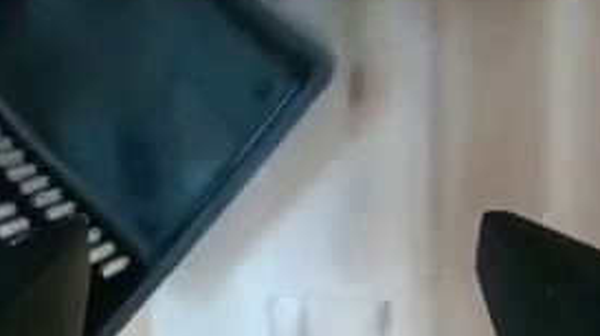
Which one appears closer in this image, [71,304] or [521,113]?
[71,304]

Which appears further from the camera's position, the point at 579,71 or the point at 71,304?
the point at 579,71

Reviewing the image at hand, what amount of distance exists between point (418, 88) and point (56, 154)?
132 millimetres

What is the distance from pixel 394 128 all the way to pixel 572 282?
0.482 ft

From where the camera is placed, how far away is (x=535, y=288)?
9.5 centimetres

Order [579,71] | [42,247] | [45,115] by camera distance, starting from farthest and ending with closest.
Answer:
1. [45,115]
2. [579,71]
3. [42,247]

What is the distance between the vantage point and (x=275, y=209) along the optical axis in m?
0.24

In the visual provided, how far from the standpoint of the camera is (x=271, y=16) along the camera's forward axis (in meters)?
0.22

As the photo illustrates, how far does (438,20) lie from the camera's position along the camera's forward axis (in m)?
0.23

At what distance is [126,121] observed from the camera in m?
0.25

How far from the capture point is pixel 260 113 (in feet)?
0.79

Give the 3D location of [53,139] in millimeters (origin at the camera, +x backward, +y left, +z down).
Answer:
(-257, 92, -11)

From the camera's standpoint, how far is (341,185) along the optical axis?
236 mm

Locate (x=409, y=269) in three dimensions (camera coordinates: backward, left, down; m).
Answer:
(-0.233, -0.034, 0.031)

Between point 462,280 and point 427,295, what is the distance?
1.2 centimetres

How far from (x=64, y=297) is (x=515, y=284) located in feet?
0.20

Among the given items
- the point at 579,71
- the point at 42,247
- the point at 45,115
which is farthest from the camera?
the point at 45,115

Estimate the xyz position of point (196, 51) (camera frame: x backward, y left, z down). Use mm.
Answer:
(-244, 36, -41)

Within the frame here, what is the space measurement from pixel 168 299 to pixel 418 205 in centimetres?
9.2

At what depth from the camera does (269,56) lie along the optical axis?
0.783 feet

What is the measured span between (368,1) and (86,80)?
4.12 inches

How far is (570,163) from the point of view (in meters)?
0.22

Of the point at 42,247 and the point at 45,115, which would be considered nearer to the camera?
the point at 42,247
